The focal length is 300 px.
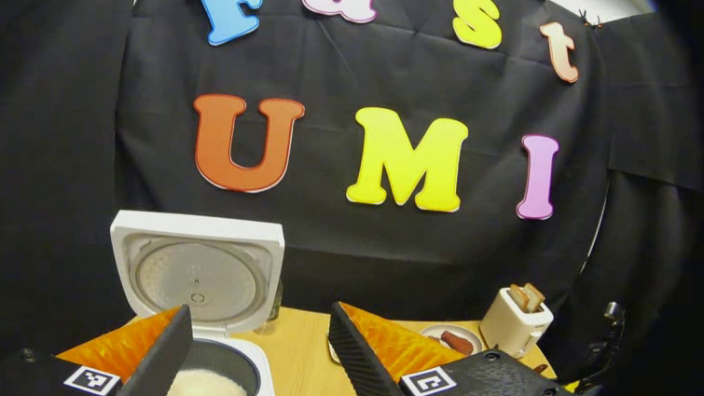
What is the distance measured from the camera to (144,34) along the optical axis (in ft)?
2.026

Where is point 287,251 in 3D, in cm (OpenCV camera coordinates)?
(-17.3, 17.0, 80.3)

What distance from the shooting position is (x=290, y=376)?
1.569ft

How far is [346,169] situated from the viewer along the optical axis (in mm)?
791

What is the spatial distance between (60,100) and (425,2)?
3.663 feet

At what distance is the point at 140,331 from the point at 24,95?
0.771 meters

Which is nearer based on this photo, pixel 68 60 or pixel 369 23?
pixel 68 60

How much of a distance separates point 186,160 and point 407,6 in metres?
0.856

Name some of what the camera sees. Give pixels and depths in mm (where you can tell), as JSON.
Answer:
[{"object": "wooden table", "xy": [297, 363], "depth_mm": 521}, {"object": "white toaster", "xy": [517, 319]}, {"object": "plate", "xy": [478, 347], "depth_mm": 661}]

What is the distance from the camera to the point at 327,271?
0.826 m

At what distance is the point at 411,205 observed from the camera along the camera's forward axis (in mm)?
824

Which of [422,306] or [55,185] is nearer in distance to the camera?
[55,185]

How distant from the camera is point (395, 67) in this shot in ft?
2.490

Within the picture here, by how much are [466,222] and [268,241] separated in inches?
25.88

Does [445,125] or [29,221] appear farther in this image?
[445,125]

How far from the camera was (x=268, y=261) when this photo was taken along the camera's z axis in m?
0.365

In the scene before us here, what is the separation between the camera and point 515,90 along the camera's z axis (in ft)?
2.580

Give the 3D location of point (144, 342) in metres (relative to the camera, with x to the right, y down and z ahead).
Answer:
(-0.080, 0.072, 0.088)
